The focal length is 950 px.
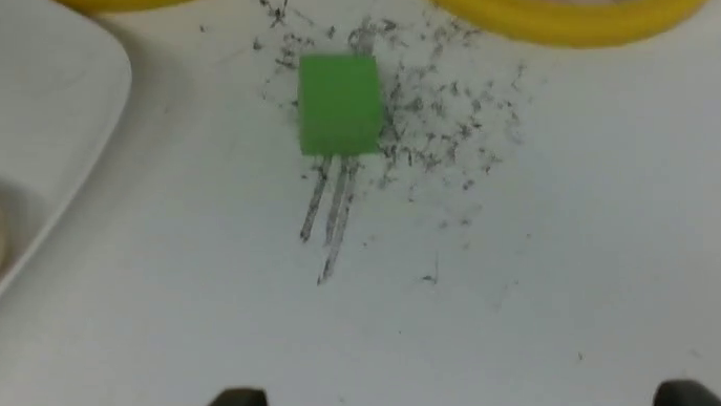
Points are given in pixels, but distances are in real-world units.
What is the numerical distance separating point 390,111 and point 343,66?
0.042 m

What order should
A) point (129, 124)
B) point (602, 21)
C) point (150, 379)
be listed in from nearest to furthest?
point (150, 379)
point (129, 124)
point (602, 21)

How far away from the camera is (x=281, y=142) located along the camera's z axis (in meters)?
0.445

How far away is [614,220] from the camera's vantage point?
0.440 meters

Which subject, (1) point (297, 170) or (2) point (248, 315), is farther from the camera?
(1) point (297, 170)

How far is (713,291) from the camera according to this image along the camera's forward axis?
0.426 m

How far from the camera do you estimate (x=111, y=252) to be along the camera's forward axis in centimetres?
41.1

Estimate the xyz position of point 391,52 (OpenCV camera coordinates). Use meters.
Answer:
(0.016, -0.075, 0.477)

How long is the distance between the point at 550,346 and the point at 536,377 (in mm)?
16

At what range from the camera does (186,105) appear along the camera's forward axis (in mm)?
450

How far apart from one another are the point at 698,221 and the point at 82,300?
27.9 cm

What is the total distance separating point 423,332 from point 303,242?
0.217 feet

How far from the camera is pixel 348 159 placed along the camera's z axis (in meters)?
0.443

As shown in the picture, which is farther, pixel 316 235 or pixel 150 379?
pixel 316 235

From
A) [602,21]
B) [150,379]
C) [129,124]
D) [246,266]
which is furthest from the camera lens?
[602,21]

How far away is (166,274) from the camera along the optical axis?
408 mm

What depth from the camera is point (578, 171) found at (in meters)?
0.452

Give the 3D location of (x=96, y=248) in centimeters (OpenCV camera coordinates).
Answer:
(-11.1, 1.9, 41.0)

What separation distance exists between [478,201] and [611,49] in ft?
0.401

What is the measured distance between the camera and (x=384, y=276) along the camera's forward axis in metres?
0.416

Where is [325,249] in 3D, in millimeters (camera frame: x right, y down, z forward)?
(-15, 20, 420)

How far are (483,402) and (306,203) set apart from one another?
118mm

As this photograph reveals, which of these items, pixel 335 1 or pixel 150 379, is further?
pixel 335 1
